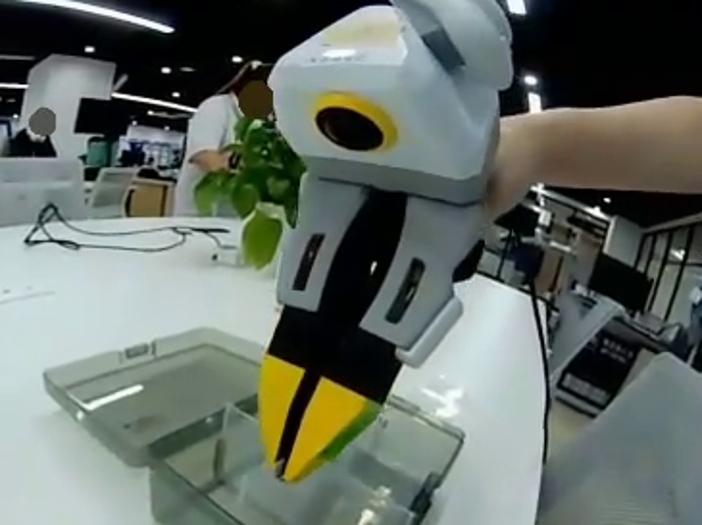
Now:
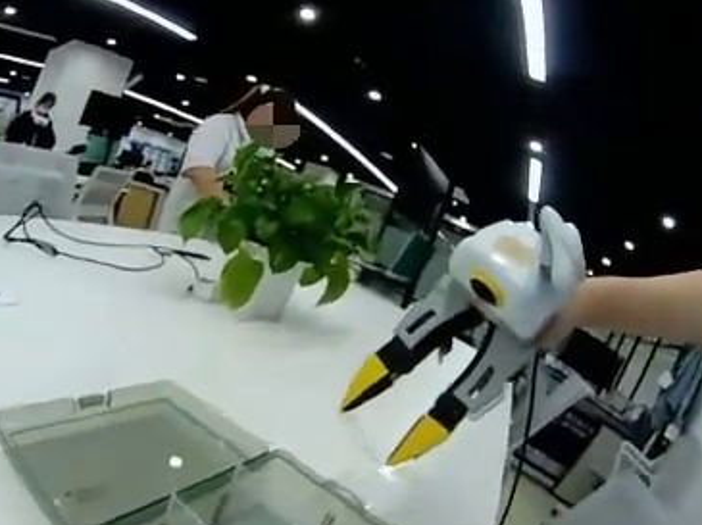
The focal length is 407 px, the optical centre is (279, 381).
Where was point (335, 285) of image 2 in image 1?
hidden
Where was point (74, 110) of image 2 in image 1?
[67, 121]
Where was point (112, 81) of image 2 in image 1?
[99, 86]
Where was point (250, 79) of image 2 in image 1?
[236, 60]
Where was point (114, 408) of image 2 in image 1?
[159, 356]
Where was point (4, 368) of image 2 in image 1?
[48, 344]
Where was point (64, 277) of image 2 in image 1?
[90, 265]
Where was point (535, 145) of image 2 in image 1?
[530, 79]
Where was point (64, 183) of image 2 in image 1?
[73, 190]
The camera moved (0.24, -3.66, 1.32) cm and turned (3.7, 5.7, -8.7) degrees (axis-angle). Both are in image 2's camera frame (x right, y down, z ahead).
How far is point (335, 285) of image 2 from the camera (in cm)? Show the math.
Same point in image 1: hidden, so can't triangulate
Depth by eye ≈ 70.5 cm
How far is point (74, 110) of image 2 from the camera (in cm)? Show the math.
Same point in image 1: (67, 121)
Lens distortion: too large to triangulate
Depth by eye ≈ 392.0 cm
